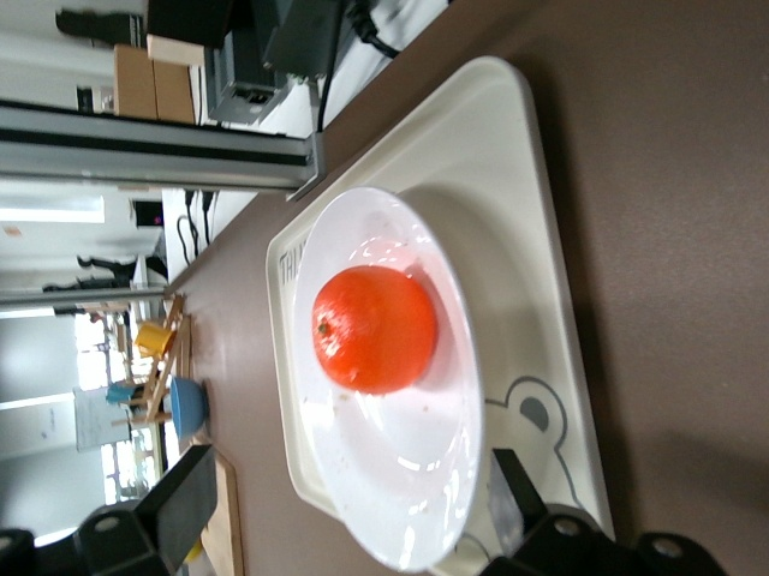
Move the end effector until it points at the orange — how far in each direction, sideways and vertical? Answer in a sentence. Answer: The horizontal and vertical correction to target the orange is 0.5 cm to the right and 3.0 cm up.
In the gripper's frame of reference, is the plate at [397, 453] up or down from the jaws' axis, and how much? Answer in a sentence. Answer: The gripper's vertical error to the plate at [397, 453], expressed in its own frame, is 6.5 cm down.
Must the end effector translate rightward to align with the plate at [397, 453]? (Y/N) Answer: Y
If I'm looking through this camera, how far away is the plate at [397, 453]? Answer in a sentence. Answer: The scene depth at the plate at [397, 453] is 30.8 cm.
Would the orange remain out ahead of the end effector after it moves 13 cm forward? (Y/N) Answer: N
